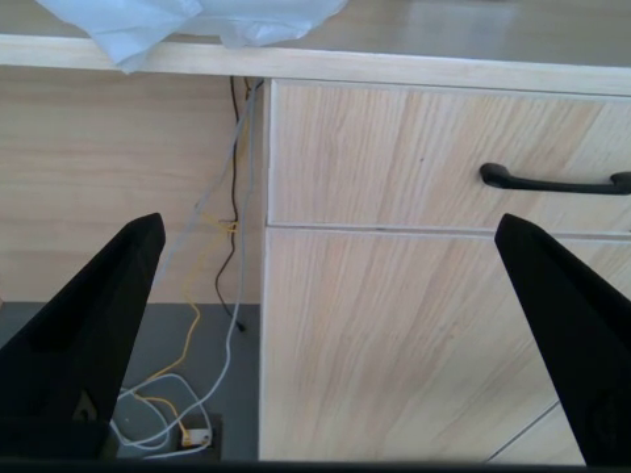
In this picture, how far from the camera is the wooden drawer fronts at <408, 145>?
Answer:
~12.7 in
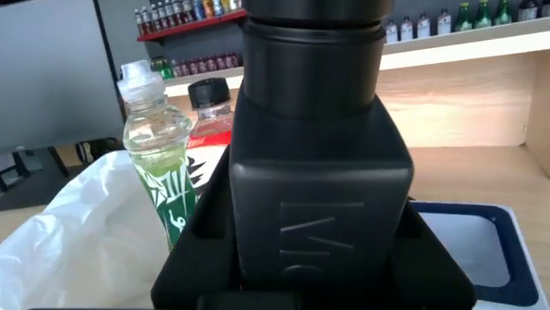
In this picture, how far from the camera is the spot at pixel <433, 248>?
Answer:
~3.1 in
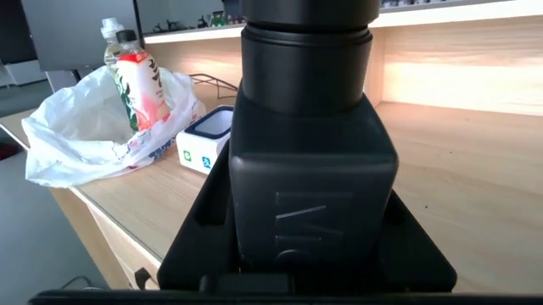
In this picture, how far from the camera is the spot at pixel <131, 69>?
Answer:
~18.3 in
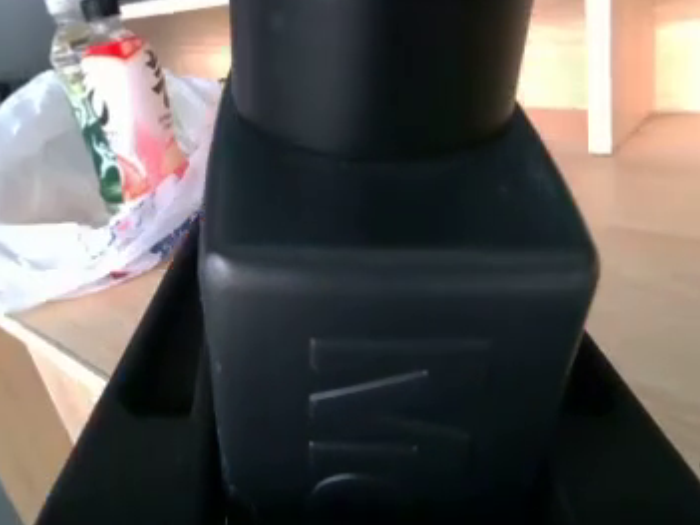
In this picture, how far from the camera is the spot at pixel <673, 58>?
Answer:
~23.1 in
